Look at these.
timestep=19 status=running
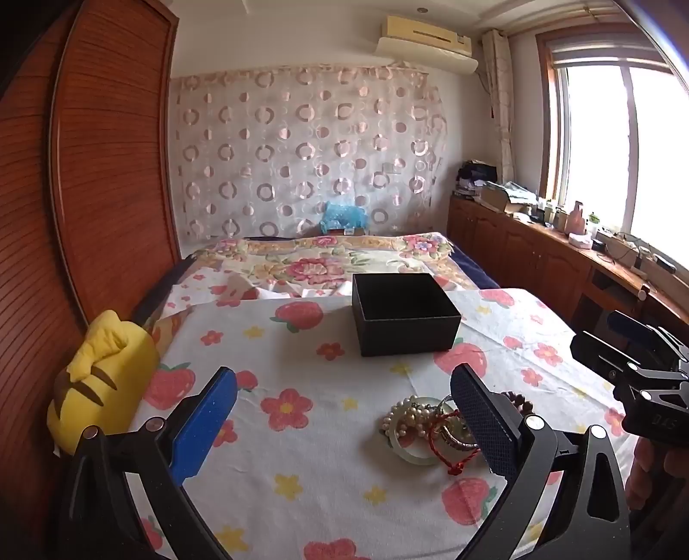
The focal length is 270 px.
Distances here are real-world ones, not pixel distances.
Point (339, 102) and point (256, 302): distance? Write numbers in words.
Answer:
One hundred ninety-eight centimetres
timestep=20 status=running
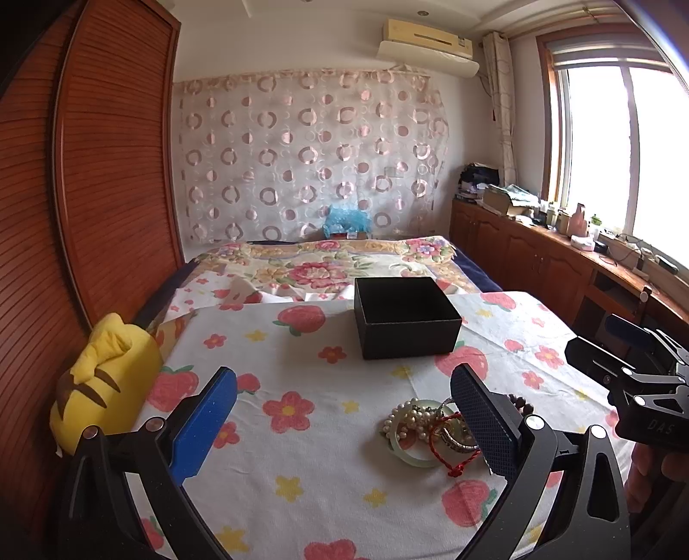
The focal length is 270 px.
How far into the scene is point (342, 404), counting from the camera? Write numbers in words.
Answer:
Twenty-seven centimetres
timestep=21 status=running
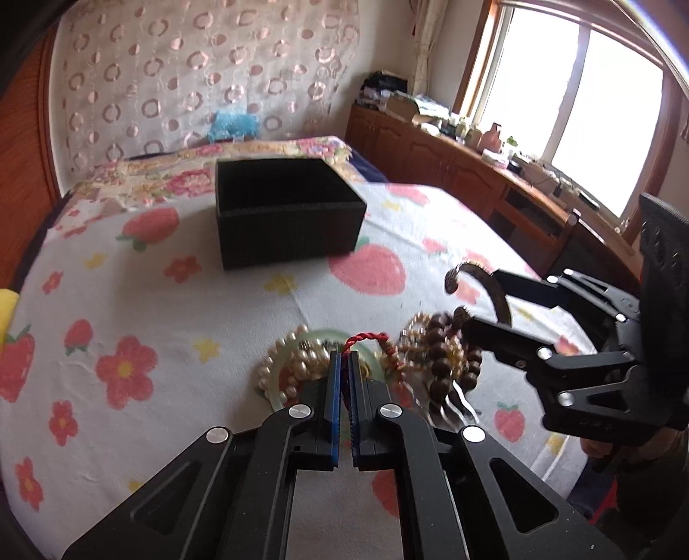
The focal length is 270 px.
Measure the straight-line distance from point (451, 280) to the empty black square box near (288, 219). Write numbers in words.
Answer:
Thirteen centimetres
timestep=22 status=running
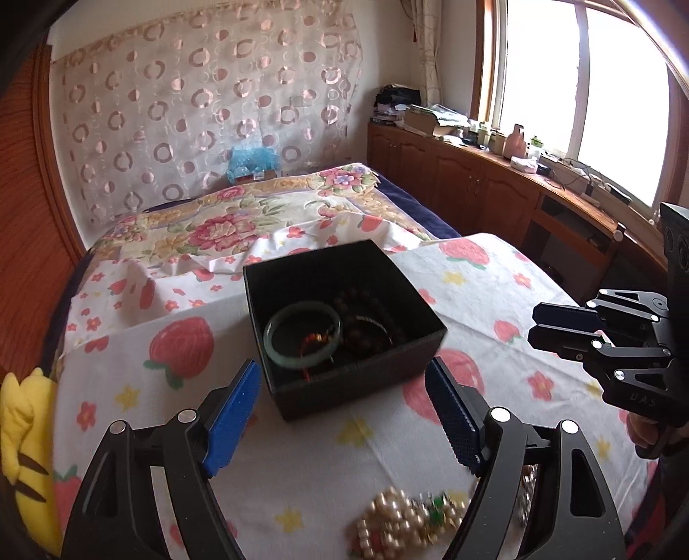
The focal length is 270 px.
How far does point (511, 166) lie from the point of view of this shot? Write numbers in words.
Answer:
One hundred seven centimetres
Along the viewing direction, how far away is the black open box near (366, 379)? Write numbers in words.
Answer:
Seventeen centimetres
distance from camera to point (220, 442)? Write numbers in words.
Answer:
Seven centimetres
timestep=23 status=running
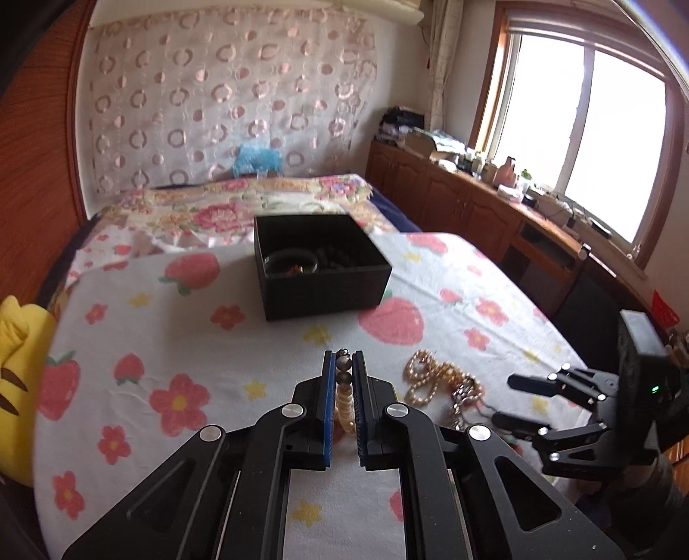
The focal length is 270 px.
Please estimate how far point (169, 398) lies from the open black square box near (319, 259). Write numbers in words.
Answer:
Twenty-four centimetres
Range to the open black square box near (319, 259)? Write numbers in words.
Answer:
Thirty-four centimetres
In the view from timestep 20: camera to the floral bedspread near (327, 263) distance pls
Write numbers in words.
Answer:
One hundred thirty-four centimetres
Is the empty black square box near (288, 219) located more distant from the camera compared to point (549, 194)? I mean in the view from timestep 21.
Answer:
Nope
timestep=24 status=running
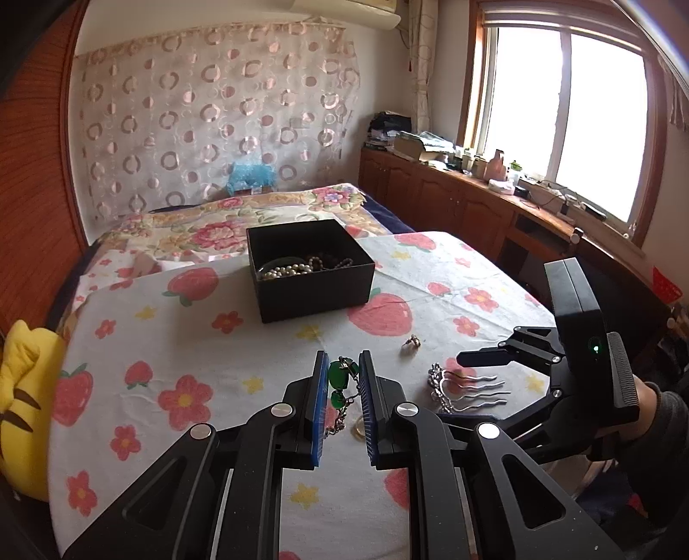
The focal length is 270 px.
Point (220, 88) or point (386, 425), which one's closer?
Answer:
Point (386, 425)
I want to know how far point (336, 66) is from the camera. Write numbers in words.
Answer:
One hundred fifty-six centimetres
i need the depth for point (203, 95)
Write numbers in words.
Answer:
One hundred thirty-one centimetres
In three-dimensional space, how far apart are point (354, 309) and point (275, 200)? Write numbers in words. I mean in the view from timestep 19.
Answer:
One hundred eighty-eight centimetres
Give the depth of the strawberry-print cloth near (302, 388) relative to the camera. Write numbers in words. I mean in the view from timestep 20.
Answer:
Twenty-nine centimetres
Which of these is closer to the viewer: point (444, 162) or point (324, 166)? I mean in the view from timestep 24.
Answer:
Point (444, 162)
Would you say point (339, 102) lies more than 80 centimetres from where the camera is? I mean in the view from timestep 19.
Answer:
Yep
